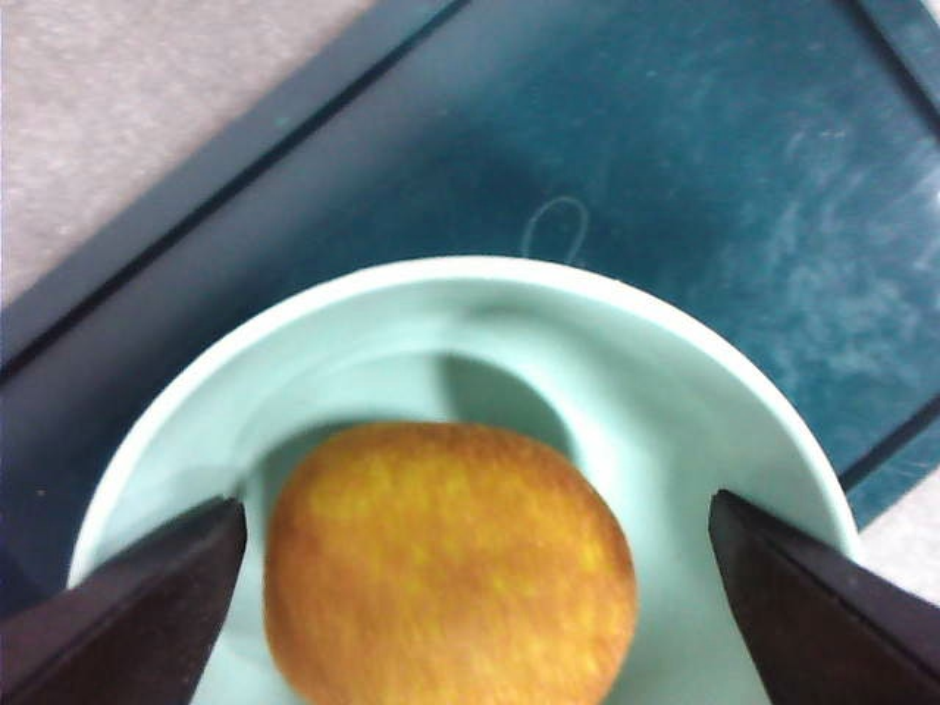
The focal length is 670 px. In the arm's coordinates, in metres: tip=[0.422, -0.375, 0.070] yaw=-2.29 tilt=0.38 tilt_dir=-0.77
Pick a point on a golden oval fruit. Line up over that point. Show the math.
Golden oval fruit: pixel (448, 564)
Going straight down, the gripper lands at: (486, 513)
Error right in the image ≈ -0.006 m
Error up in the image ≈ -0.005 m
Image right, in the arm's axes = (cos(yaw), sin(yaw)) = (cos(-2.29), sin(-2.29)) = (-0.659, -0.752)
Image up, in the arm's axes = (-sin(yaw), cos(yaw)) = (0.752, -0.659)
Move = error right · image right + error up · image up = -0.006 · (-0.659, -0.752) + (-0.005) · (0.752, -0.659) = (0.000, 0.008) m
New position = tip + move = (0.422, -0.375) + (0.000, 0.008) = (0.422, -0.367) m
Distance to move = √(0.000² + 0.008²) = 0.008 m
Lined up before the move (within 0.02 m)? 0.008 < 0.02, so yes
